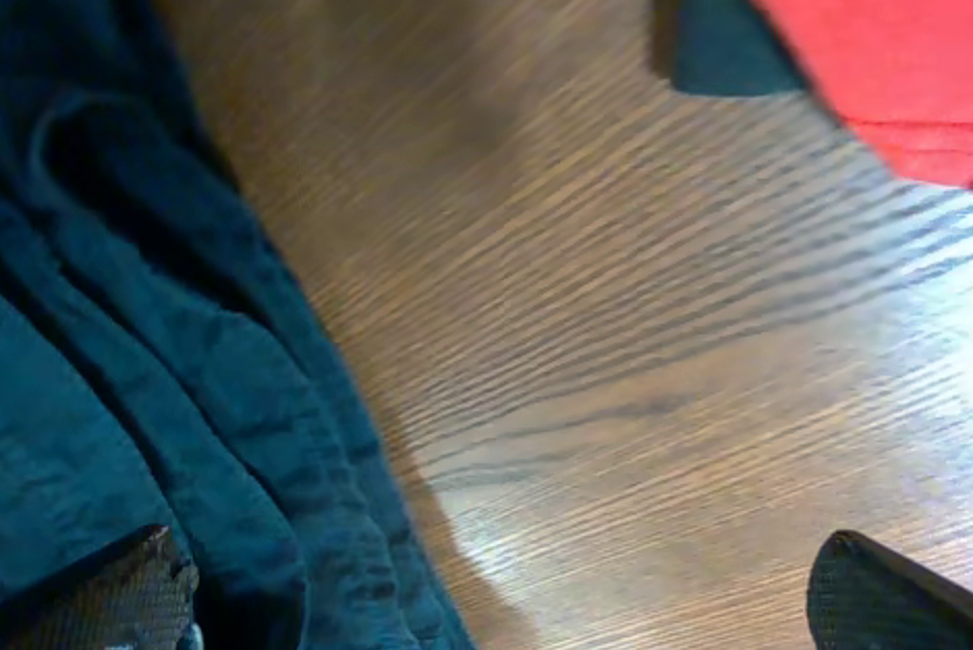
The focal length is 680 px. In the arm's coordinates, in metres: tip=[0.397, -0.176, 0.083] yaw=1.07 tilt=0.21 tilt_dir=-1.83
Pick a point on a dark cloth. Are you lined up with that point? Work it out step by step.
Dark cloth: pixel (733, 38)
Where the gripper would land: (571, 293)
Gap right in the picture ≈ 0.029 m
Gap up in the picture ≈ 0.062 m
Picture right, in the arm's axes = (cos(yaw), sin(yaw)) = (cos(1.07), sin(1.07)) = (0.480, 0.877)
Picture up, in the arm's axes = (-sin(yaw), cos(yaw)) = (-0.877, 0.480)
Move = gap right × picture right + gap up × picture up = 0.029 × (0.480, 0.877) + 0.062 × (-0.877, 0.480) = (-0.040, 0.055) m
Target = tip + move = (0.397, -0.176) + (-0.040, 0.055) = (0.357, -0.121) m
Distance to move = √((-0.040)² + 0.055²) = 0.068 m
Lined up (within 0.02 m)? 0.068 ≥ 0.02, so no
